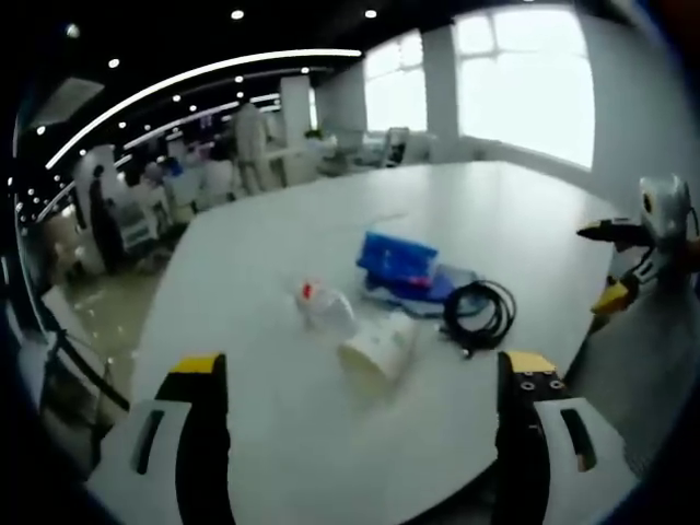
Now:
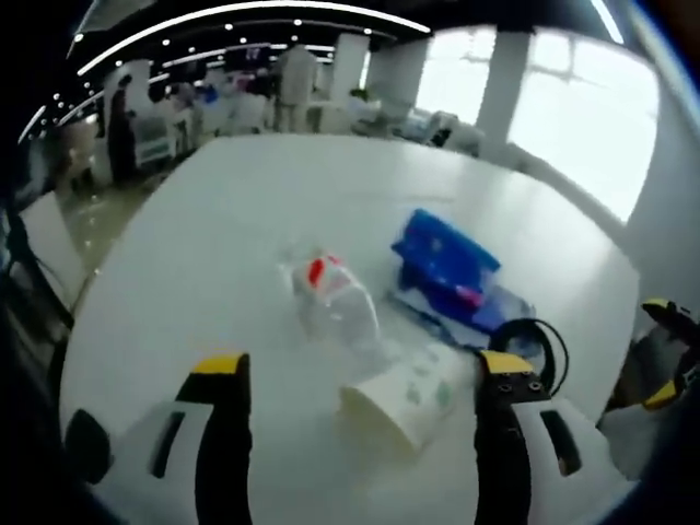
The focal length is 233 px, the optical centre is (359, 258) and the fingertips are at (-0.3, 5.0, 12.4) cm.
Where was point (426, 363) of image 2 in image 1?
[383, 323]
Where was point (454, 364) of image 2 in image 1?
[407, 323]
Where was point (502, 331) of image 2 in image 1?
[453, 297]
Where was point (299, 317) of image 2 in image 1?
[305, 324]
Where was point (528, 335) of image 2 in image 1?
[477, 294]
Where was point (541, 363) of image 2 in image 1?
[491, 313]
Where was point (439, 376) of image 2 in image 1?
[392, 329]
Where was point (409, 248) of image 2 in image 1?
[369, 262]
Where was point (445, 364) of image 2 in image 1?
[399, 323]
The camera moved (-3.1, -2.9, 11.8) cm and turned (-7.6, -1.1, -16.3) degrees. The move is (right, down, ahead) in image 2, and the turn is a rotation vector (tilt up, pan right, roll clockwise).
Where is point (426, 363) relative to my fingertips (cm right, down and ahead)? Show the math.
In image 1: (383, 323)
Lens distortion: too large to triangulate
Depth by eye ≈ 14.7 cm
Right of the camera ≈ 4.7 cm
Down from the camera ≈ 7.4 cm
Offset = (right, down, depth) − fingertips = (4.7, 7.4, 14.7) − (-0.3, 5.0, 12.4) = (5.0, 2.4, 2.3) cm
If I closed now, would that point be between the fingertips? no
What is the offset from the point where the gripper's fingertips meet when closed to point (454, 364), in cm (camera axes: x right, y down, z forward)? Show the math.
In image 1: (407, 323)
Lens distortion: too large to triangulate
Depth by eye ≈ 15.4 cm
Right of the camera ≈ 7.3 cm
Down from the camera ≈ 8.2 cm
Offset = (right, down, depth) − fingertips = (7.3, 8.2, 15.4) − (-0.3, 5.0, 12.4) = (7.6, 3.2, 3.0) cm
If I closed now, would that point be between the fingertips? no
